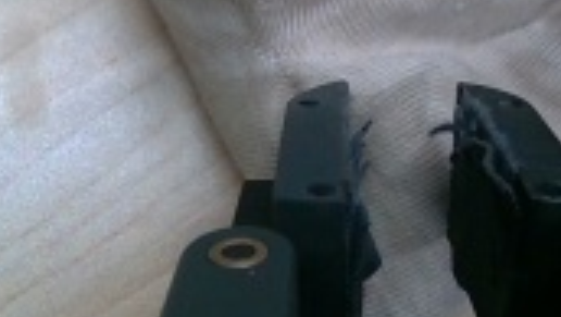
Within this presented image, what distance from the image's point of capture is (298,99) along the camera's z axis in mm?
91

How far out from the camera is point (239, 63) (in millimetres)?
102

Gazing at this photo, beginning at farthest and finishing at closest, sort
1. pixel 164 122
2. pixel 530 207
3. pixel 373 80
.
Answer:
1. pixel 164 122
2. pixel 373 80
3. pixel 530 207

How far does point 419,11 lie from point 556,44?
0.095 feet

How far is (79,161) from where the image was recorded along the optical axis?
0.12 meters

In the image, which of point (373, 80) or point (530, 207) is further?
point (373, 80)

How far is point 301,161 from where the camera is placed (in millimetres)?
79

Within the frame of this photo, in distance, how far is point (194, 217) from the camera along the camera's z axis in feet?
0.40

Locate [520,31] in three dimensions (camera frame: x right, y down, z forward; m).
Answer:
(0.040, -0.021, 0.116)

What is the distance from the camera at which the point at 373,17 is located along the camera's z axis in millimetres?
103

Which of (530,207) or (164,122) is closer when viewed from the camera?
(530,207)

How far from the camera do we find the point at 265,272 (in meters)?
0.07

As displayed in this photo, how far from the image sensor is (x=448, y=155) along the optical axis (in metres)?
0.11

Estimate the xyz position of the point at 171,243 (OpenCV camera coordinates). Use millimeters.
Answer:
(-18, 14, 119)

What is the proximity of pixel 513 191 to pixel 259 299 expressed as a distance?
0.03m

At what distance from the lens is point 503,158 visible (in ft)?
0.26

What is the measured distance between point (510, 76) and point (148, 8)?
0.06 m

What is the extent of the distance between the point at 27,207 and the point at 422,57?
6.6 cm

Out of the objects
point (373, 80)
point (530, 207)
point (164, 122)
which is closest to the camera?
point (530, 207)

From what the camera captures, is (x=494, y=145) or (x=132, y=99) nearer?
(x=494, y=145)

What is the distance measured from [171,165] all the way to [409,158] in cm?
4.1

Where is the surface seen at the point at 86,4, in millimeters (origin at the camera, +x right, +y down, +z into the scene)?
(-33, -27, 124)
